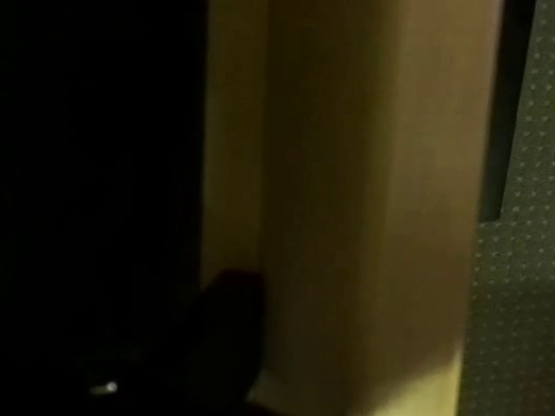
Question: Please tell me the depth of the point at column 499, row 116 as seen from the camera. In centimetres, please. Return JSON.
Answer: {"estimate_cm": 90.8}

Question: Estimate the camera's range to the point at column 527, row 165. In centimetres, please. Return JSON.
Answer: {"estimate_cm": 96.9}

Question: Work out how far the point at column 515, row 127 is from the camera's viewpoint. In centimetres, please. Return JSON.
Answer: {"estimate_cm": 92.5}

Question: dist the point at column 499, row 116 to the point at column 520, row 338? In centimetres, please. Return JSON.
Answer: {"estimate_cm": 32.0}

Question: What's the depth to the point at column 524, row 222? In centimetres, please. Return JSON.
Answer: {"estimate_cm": 99.0}

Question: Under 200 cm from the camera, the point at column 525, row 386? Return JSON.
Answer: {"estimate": true}

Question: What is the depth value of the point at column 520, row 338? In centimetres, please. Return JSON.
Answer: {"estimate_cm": 104.0}

